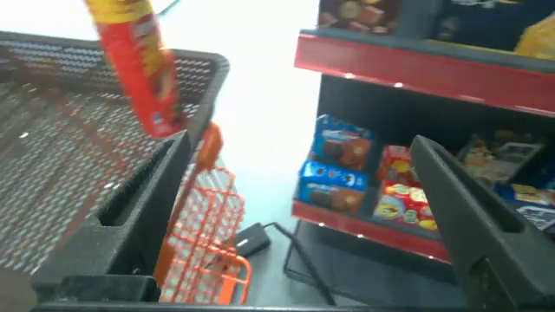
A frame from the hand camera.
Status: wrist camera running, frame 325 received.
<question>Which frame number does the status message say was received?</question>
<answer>Frame 325</answer>
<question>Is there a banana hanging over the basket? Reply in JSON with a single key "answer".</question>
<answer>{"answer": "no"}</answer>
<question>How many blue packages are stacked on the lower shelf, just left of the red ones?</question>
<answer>Two blue packages</answer>
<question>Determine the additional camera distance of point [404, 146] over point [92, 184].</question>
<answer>by 37.6 centimetres</answer>
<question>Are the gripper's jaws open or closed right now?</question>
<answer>The gripper is open.</answer>
